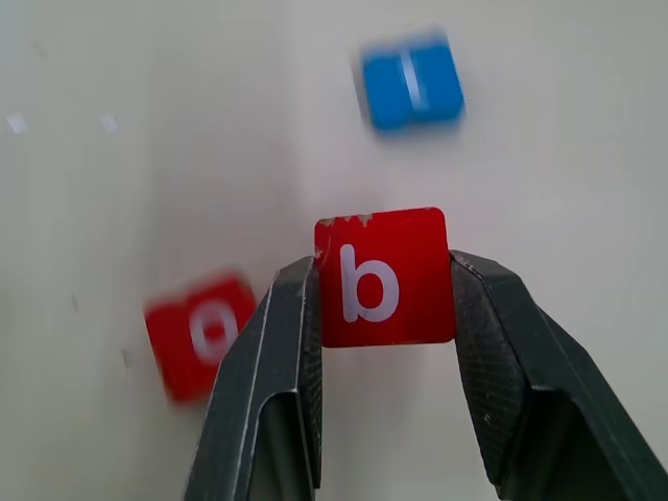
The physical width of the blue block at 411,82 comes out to 3 centimeters.
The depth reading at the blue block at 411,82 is 15 centimeters.
